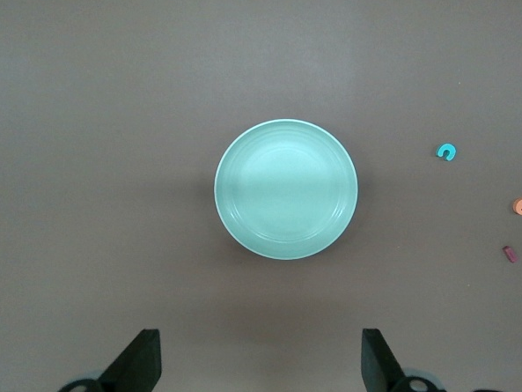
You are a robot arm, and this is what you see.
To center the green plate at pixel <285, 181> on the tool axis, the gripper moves 13 millimeters to the right and 70 millimeters up.
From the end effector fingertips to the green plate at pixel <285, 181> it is 339 millimeters.
